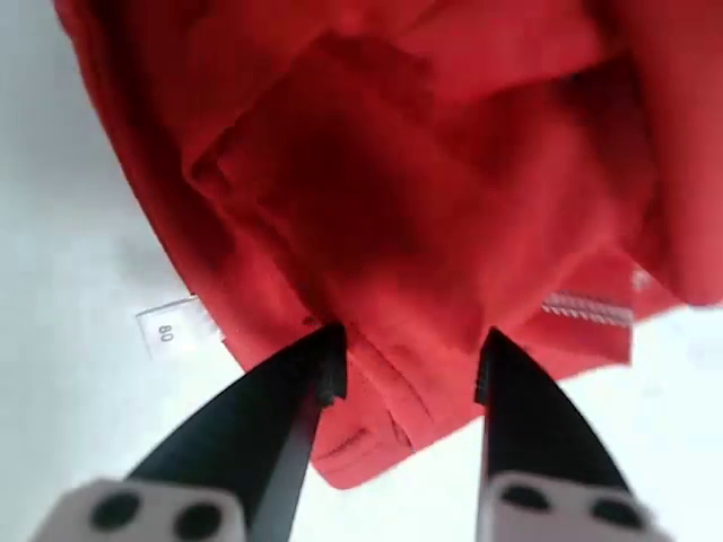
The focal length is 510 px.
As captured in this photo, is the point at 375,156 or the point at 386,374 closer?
the point at 375,156

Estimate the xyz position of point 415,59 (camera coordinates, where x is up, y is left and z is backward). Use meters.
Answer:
(0.049, -0.010, -0.117)

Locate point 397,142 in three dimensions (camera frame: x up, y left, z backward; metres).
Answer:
(0.031, -0.006, -0.124)

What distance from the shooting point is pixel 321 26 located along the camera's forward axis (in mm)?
114

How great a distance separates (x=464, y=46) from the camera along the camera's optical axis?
113 mm

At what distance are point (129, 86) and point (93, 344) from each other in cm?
7.4

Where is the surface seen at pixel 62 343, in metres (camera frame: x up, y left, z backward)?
(-0.021, 0.089, -0.147)

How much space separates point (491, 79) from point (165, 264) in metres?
0.097

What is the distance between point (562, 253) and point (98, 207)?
120 millimetres

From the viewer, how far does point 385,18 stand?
0.367ft

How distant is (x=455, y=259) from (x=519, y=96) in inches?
1.64

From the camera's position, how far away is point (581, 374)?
0.155m

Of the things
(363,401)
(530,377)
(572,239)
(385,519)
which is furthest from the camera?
(385,519)

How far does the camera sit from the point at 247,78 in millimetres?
119

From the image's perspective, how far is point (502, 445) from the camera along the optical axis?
8.8cm

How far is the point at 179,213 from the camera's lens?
0.130 metres

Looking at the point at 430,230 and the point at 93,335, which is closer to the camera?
the point at 430,230

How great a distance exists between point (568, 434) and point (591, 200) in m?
0.063

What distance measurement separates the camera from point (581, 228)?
130mm

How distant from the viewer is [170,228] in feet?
0.425

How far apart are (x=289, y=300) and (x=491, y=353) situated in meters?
0.055

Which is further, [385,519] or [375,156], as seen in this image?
[385,519]

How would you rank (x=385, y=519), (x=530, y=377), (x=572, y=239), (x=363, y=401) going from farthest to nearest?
(x=385, y=519)
(x=363, y=401)
(x=572, y=239)
(x=530, y=377)
